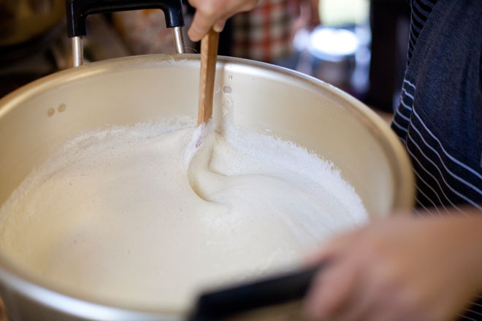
what is distance of the wooden stirring paddle seen at (x=207, y=75) to the camera
(in cm) Return JSON.
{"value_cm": 111.2}
